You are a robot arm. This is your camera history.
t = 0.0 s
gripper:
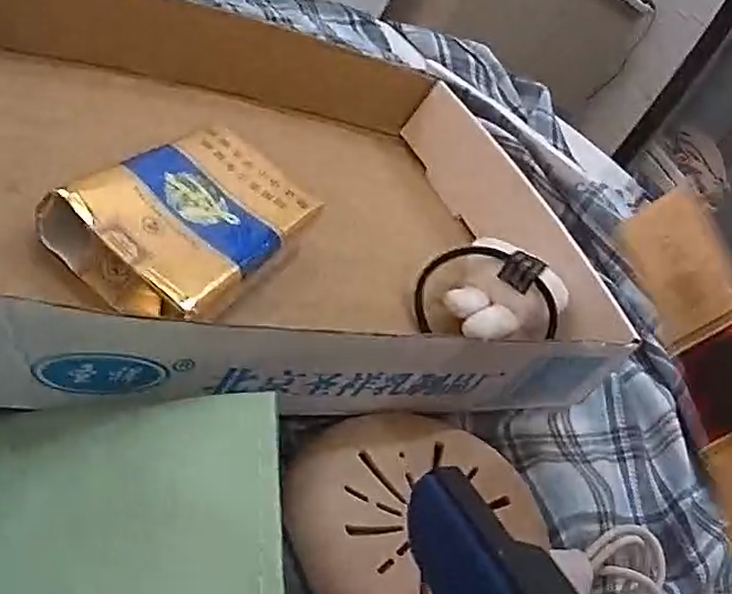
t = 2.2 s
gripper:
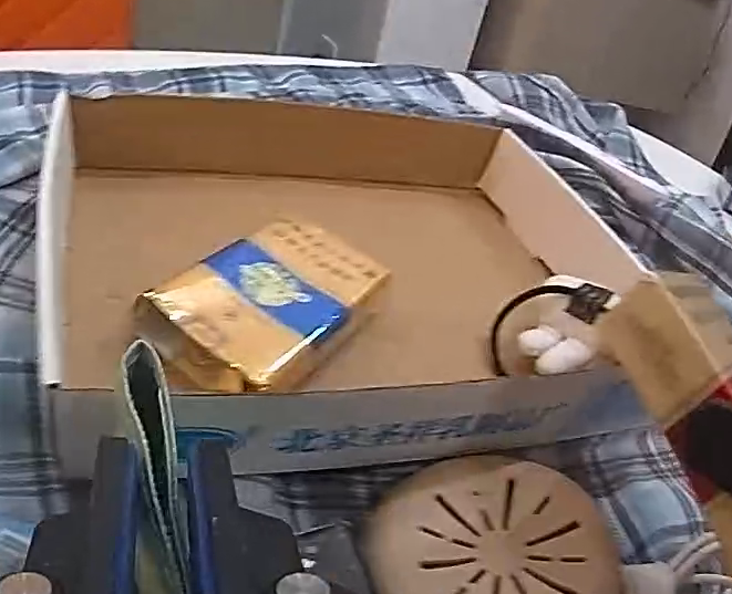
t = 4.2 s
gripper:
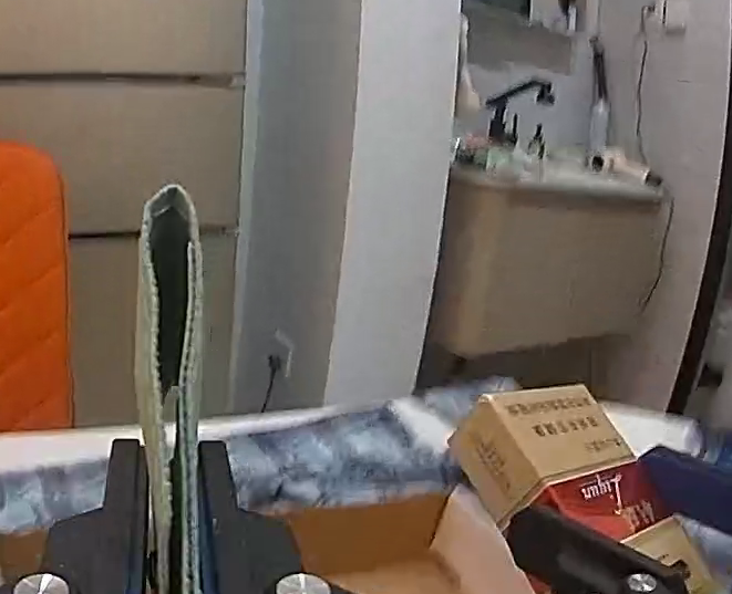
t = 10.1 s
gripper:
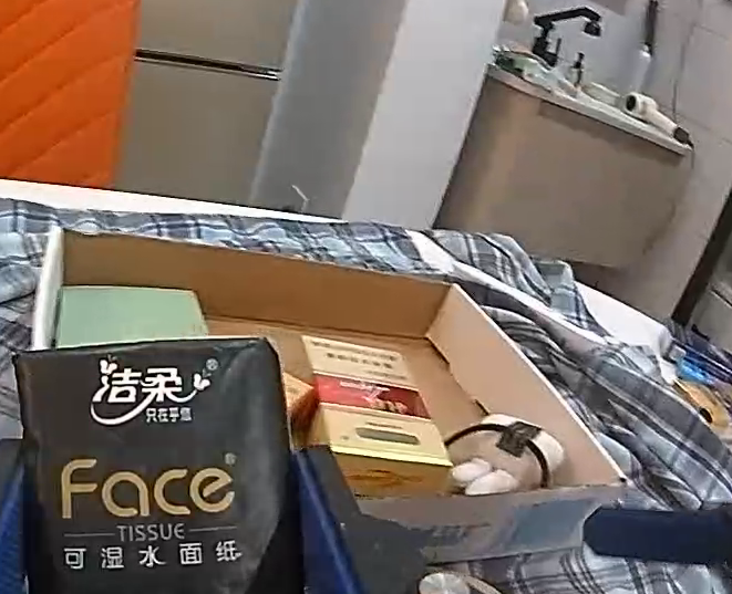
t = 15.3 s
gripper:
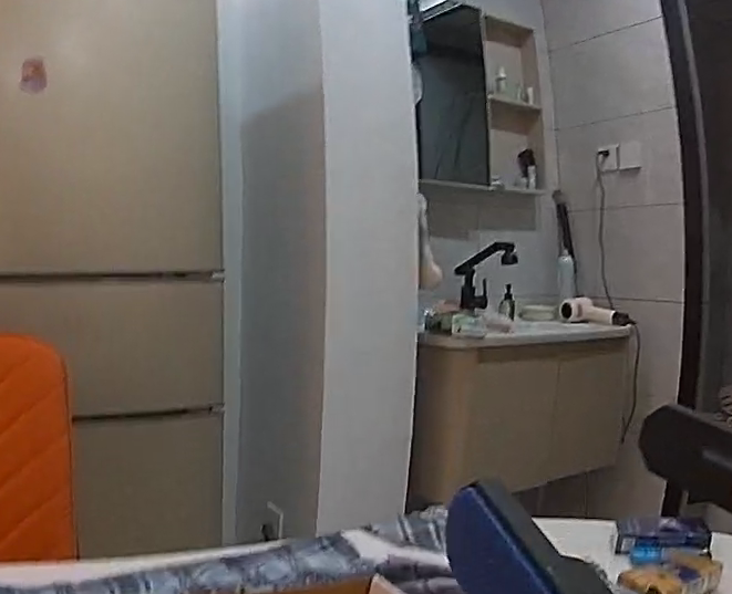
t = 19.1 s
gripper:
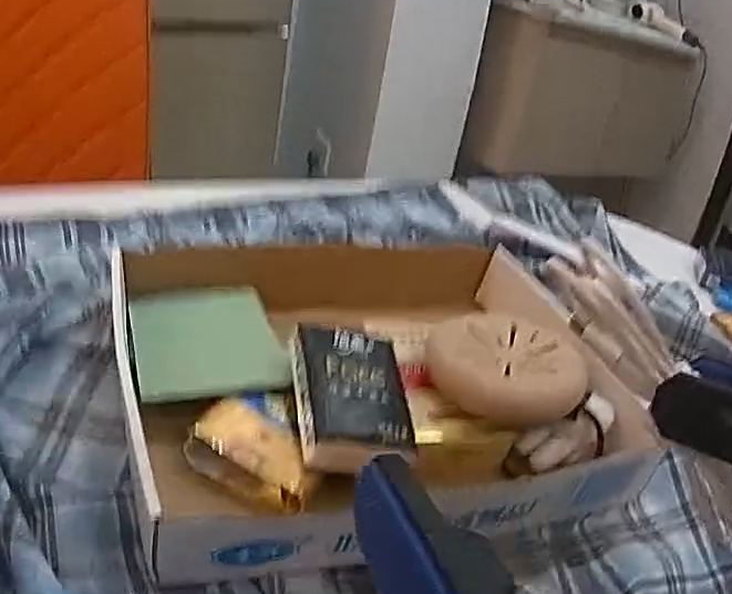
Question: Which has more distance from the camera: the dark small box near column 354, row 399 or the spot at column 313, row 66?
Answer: Probably the spot at column 313, row 66.

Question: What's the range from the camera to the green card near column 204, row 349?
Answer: I'd estimate 31.1 cm.

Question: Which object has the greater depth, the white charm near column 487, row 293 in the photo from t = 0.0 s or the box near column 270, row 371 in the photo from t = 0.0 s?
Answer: The more distant is the white charm.

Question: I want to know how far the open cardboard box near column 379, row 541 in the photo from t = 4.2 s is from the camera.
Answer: Its depth is about 34.2 cm.

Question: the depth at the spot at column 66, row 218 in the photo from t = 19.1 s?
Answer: Around 40.5 cm.

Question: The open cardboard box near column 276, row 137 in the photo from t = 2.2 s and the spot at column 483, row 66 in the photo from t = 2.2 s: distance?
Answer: Estimated: 133.1 cm.

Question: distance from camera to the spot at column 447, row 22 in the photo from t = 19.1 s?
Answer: Depth: 132.0 cm.

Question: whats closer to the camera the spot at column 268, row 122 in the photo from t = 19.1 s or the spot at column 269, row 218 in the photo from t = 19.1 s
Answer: Should be the spot at column 269, row 218 in the photo from t = 19.1 s.

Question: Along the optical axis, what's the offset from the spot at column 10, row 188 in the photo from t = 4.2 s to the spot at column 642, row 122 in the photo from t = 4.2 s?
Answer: 150.4 cm farther.

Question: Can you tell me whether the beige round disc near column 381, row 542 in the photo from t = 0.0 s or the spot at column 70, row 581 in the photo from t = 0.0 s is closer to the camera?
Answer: The nearer one is the spot at column 70, row 581 in the photo from t = 0.0 s.

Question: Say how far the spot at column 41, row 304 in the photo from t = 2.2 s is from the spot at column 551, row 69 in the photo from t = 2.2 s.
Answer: It's about 155.2 cm.

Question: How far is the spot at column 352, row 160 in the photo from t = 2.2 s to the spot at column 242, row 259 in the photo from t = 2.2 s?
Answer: About 12.5 cm, straight-line.

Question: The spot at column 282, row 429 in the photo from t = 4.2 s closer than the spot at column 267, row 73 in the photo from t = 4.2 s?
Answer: yes

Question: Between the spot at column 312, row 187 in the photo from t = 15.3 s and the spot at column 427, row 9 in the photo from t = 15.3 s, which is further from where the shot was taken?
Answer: The spot at column 427, row 9 in the photo from t = 15.3 s, it's more distant.

